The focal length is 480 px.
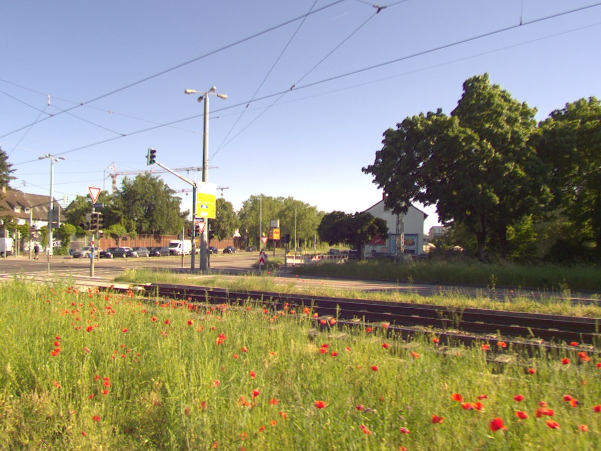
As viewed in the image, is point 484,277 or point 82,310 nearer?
point 82,310

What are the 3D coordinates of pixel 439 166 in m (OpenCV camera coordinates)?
(9.03, -3.74, 32.92)

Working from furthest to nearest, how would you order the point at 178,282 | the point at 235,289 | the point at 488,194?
1. the point at 488,194
2. the point at 178,282
3. the point at 235,289

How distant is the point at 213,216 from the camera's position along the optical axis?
34499 millimetres

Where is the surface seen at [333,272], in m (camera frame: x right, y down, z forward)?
(2.13, 3.08, 32.20)

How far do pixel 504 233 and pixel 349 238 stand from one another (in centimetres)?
1244

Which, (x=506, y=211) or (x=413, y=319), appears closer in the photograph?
(x=413, y=319)

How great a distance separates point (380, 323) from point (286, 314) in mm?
2376

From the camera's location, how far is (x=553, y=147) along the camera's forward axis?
32366mm

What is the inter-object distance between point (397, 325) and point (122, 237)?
7425cm

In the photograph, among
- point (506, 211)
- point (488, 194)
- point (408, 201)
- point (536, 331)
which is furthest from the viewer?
point (408, 201)

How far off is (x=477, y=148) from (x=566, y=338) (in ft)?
71.4

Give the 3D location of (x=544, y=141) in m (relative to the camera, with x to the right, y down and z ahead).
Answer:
(15.18, -5.10, 32.26)

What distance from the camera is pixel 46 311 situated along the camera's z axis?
323 inches

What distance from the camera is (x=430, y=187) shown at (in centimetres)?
3497

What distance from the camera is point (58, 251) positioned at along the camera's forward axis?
65.6 meters

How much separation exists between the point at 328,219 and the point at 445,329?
3476 cm

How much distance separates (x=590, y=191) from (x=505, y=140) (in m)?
12.0

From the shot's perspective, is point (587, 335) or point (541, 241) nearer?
point (587, 335)

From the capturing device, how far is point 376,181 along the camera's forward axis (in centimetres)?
3201

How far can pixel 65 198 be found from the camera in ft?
161

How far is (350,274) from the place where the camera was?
101ft

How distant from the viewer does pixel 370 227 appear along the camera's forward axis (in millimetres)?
43122
